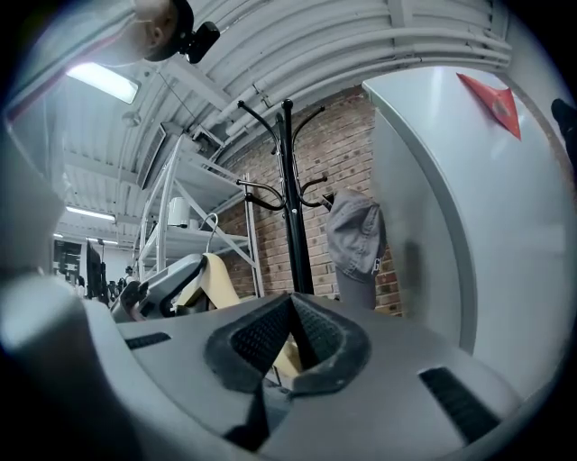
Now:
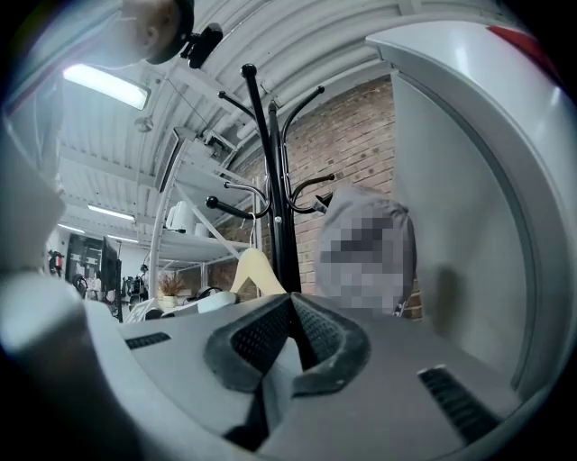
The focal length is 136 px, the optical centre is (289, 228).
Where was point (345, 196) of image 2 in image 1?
[344, 197]
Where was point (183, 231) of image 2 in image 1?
[185, 226]
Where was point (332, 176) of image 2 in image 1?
[325, 178]
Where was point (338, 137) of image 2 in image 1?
[324, 139]
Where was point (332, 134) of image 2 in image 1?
[318, 136]
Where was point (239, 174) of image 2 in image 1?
[228, 169]
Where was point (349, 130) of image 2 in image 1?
[334, 132]
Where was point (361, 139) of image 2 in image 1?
[345, 141]
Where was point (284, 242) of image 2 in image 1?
[298, 228]
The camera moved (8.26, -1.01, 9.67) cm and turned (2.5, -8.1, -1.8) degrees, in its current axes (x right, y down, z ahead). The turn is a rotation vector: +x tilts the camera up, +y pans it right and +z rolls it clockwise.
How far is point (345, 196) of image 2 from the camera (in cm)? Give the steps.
Match in image 1: (344, 197)
Lens distortion: small
Without the rotation = (344, 197) rotated by (-2.5, 8.1, 1.8) degrees = (368, 203)
Parallax in x = 368 - 345 = 23 px
Pixels from centre = 368 - 289 = 79 px
Depth = (focal length * move right - pixels from centre * move ahead) / parallax = (136 * 8.26 - 79 * 9.67) / 23 = (1123.36 - 763.93) / 23 = 359.43 / 23 = 15.6 cm
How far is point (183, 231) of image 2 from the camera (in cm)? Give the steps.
Match in image 1: (185, 226)
Lens distortion: too large to triangulate
Estimated depth ≈ 57.8 cm
